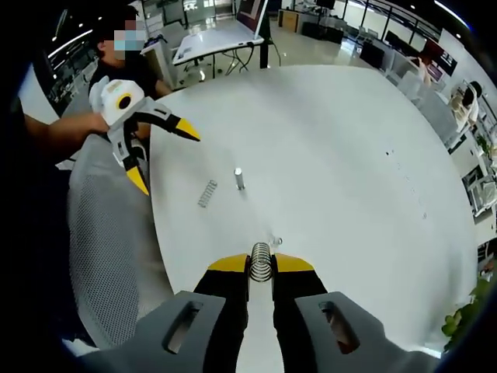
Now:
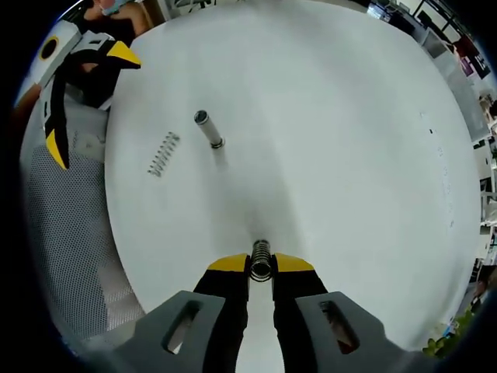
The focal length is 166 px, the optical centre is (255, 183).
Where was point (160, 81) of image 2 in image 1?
[193, 145]
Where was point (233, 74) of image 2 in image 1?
[244, 143]
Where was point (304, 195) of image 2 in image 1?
[294, 211]
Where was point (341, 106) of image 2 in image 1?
[311, 157]
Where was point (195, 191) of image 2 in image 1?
[231, 215]
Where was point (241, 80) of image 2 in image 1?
[249, 148]
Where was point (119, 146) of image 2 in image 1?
[167, 188]
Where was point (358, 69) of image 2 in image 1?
[323, 126]
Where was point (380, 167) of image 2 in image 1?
[341, 189]
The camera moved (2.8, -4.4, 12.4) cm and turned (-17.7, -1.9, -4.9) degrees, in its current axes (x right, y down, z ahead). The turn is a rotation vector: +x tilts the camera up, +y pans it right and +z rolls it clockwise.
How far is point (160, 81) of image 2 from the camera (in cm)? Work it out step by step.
In image 1: (193, 145)
Lens distortion: too large to triangulate
Depth ~ 18.5 cm
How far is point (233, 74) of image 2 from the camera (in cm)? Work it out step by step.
In image 1: (244, 143)
Lens distortion: too large to triangulate
Depth ~ 18.3 cm
